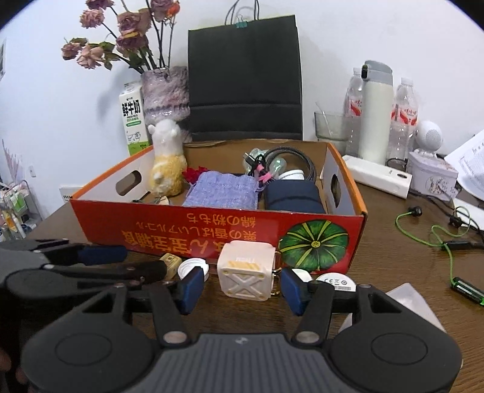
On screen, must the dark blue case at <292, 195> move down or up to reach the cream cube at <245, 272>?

Down.

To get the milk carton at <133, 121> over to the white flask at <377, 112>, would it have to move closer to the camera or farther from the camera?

Closer.

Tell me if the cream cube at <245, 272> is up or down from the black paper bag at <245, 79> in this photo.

Down.

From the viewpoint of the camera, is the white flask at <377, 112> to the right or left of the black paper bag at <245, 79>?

Right.

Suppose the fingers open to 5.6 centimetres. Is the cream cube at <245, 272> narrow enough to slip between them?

Yes.

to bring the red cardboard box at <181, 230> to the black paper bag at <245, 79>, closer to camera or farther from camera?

Farther.

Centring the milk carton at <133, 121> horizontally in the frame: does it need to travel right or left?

Right.

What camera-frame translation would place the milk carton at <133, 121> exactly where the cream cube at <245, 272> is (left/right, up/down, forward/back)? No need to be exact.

31 centimetres to the right, 31 centimetres down, 37 centimetres back.

